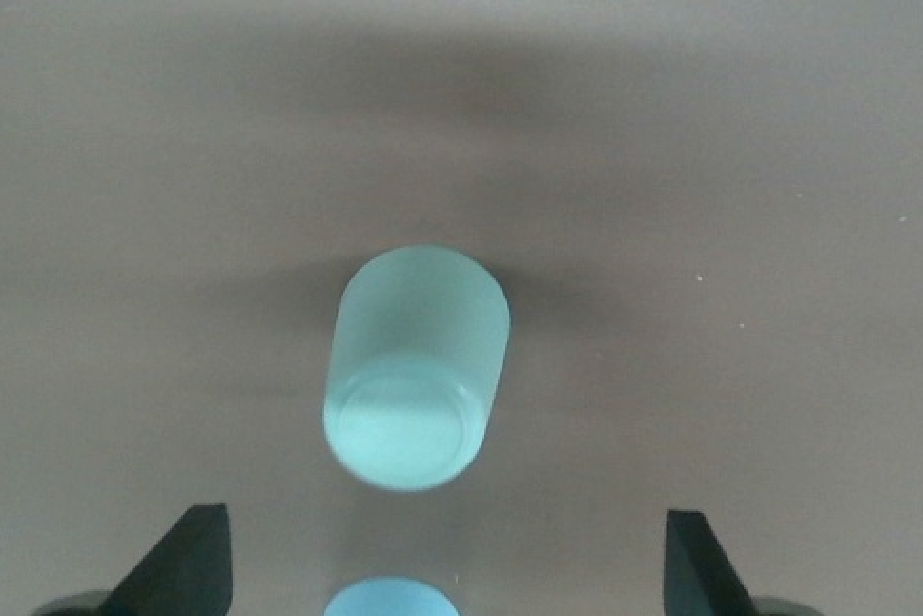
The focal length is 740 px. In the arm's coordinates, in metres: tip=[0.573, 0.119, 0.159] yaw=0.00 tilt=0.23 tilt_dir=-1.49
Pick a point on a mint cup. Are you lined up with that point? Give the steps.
Mint cup: pixel (420, 327)
Going straight down, the gripper lands at: (466, 301)
Gap right in the picture ≈ -0.016 m
Gap up in the picture ≈ 0.000 m
Picture right, in the arm's axes = (cos(yaw), sin(yaw)) = (cos(0.00), sin(0.00)) = (1.000, 0.000)
Picture up, in the arm's axes = (-sin(yaw), cos(yaw)) = (0.000, 1.000)
Move = gap right × picture right + gap up × picture up = -0.016 × (1.000, 0.000) + 0.000 × (0.000, 1.000) = (-0.016, 0.000) m
Goal = tip + move = (0.573, 0.119) + (-0.016, 0.000) = (0.557, 0.119) m
Distance to move = √((-0.016)² + 0.000²) = 0.016 m
Lined up (within 0.02 m)? 0.016 < 0.02, so yes
